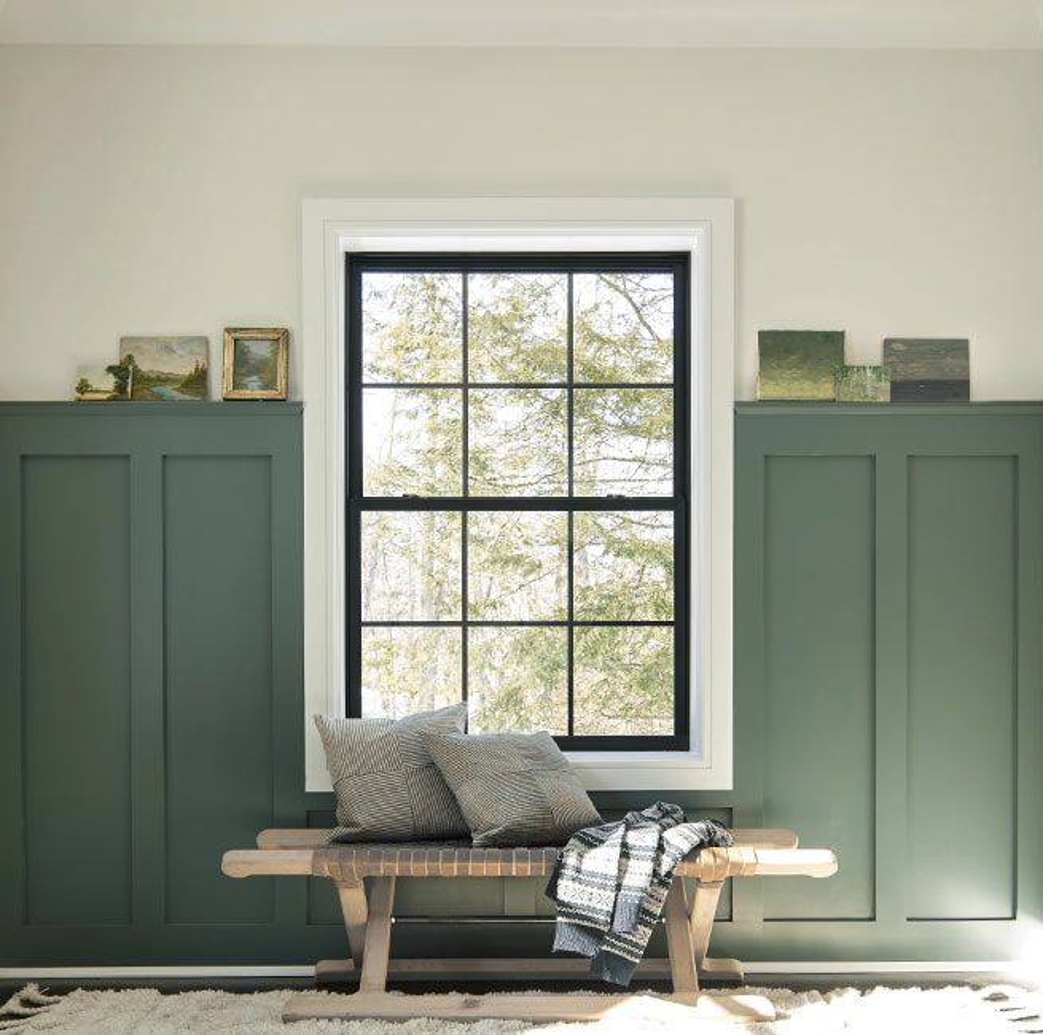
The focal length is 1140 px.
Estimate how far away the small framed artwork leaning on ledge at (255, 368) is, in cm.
363.5
